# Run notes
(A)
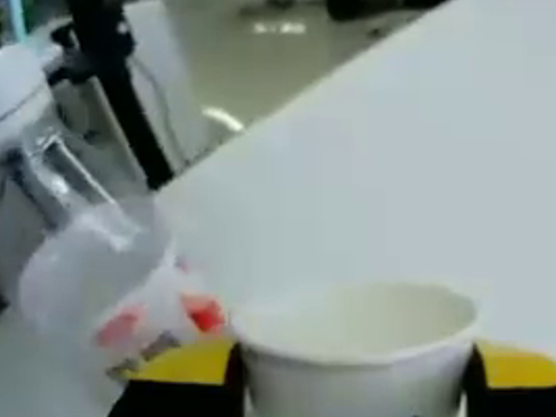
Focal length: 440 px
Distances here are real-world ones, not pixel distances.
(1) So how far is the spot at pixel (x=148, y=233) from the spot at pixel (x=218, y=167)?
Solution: Approximately 26.2 centimetres.
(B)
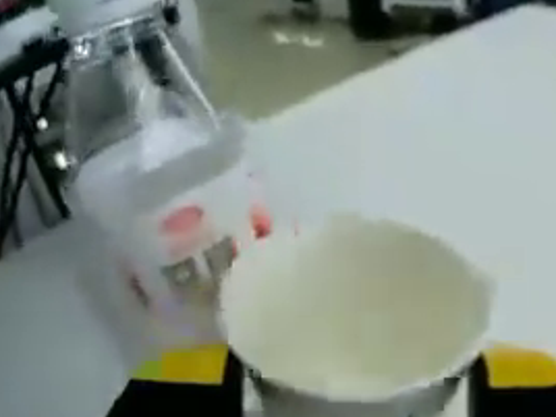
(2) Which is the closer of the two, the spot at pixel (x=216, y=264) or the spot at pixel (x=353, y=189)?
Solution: The spot at pixel (x=216, y=264).
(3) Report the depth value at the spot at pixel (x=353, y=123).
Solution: Approximately 37.6 centimetres.
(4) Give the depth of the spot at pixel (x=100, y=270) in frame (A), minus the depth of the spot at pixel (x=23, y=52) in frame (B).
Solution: -13.8 centimetres.
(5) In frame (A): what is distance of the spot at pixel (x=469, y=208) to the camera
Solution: Approximately 25.0 centimetres.
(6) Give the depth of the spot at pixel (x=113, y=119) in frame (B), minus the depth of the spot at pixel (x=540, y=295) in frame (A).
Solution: -7.9 centimetres.
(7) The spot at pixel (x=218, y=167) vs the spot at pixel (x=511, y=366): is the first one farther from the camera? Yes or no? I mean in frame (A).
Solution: Yes.
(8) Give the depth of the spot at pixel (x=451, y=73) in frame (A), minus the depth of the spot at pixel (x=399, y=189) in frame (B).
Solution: 10.8 centimetres.
